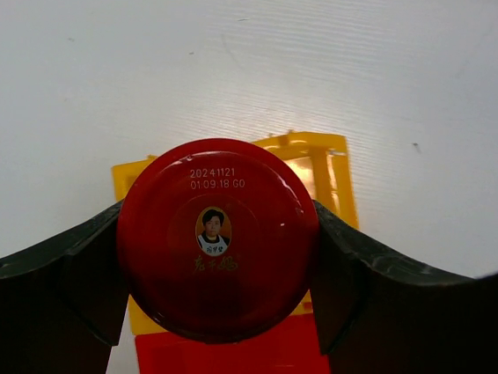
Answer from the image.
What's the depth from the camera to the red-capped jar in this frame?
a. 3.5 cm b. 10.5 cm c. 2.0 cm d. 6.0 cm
b
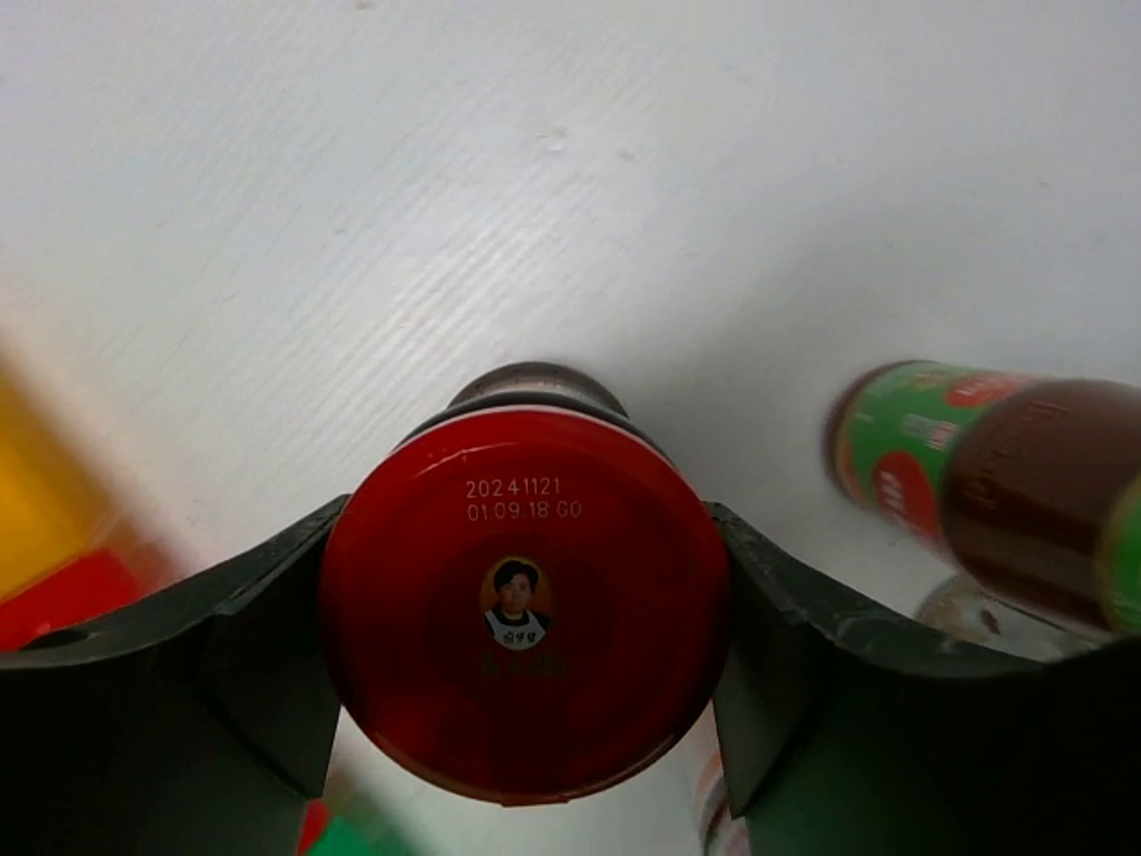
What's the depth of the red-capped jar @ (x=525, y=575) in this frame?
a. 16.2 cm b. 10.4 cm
b
